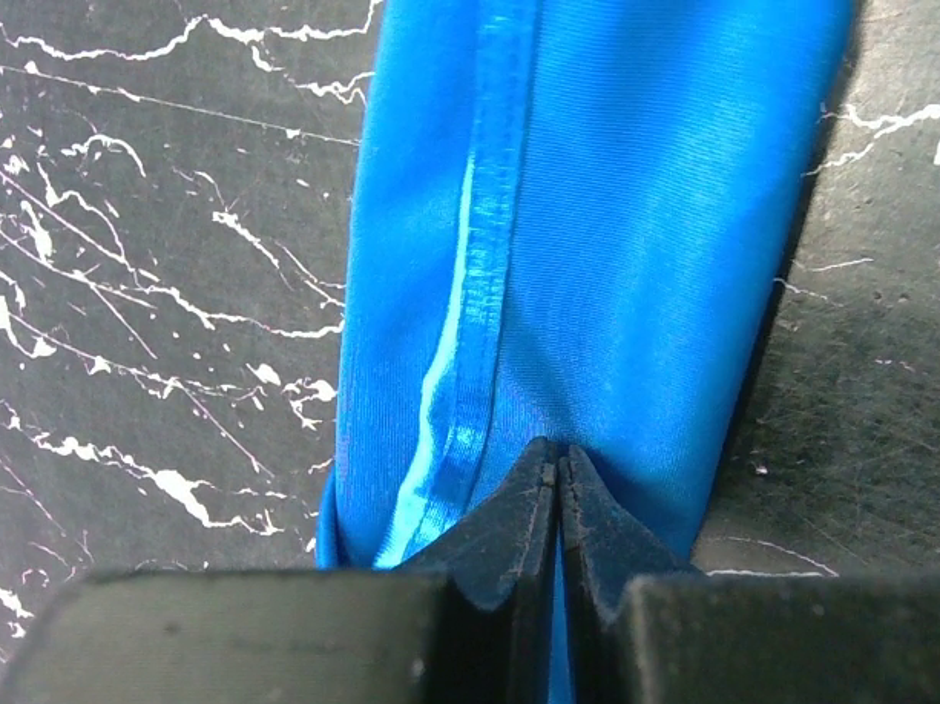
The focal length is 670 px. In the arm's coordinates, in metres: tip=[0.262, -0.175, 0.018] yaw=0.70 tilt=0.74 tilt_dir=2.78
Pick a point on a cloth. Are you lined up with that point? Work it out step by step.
Cloth: at (591, 129)
Where the gripper would land, going straight down: (570, 442)
Gap right in the image ≈ 0.008 m
Gap up in the image ≈ 0.069 m
Image right, in the arm's axes = (cos(yaw), sin(yaw)) = (cos(0.70), sin(0.70)) = (0.765, 0.644)
Image up, in the arm's axes = (-sin(yaw), cos(yaw)) = (-0.644, 0.765)
Move = gap right × image right + gap up × image up = 0.008 × (0.765, 0.644) + 0.069 × (-0.644, 0.765) = (-0.038, 0.058) m
New position = tip + move = (0.262, -0.175) + (-0.038, 0.058) = (0.224, -0.117) m
Distance to move = √((-0.038)² + 0.058²) = 0.069 m
Lined up (within 0.02 m)? 0.069 ≥ 0.02, so no
